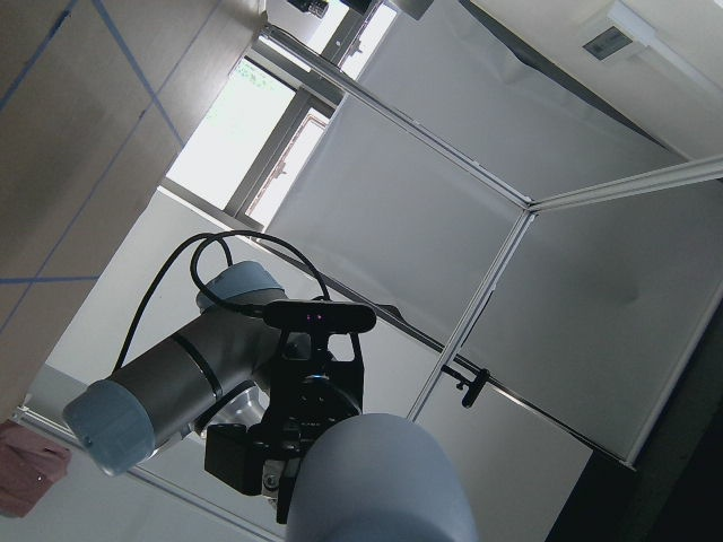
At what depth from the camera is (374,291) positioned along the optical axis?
2705 mm

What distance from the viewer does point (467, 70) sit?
283.4cm

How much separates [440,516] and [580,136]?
309.1 centimetres

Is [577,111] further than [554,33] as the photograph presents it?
Yes

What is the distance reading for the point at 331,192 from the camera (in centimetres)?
266.1

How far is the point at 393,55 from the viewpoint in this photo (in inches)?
108.94

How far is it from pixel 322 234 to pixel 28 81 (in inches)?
81.90

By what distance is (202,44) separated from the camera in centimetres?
103.1

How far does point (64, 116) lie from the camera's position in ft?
2.309

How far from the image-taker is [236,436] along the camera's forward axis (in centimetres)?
34.0

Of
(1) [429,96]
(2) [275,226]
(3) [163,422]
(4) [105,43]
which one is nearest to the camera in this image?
(3) [163,422]

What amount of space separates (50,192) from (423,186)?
2.127 m

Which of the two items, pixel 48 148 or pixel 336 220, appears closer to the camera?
pixel 48 148

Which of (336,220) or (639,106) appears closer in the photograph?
(336,220)

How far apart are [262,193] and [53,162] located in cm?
202.6

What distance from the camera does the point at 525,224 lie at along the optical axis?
1535 mm

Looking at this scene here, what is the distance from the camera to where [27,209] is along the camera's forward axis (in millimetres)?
755

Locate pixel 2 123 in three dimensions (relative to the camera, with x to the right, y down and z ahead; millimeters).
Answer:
(-402, -168, 585)

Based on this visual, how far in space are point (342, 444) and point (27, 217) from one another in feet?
2.291

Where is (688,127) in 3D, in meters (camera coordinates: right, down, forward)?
(1.782, -0.797, 2.847)

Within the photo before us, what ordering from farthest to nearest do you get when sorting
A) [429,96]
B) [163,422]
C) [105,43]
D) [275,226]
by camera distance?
[429,96] → [275,226] → [105,43] → [163,422]

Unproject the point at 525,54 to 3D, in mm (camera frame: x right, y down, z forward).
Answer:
(905, -1204, 2887)

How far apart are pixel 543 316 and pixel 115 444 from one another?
2716 mm
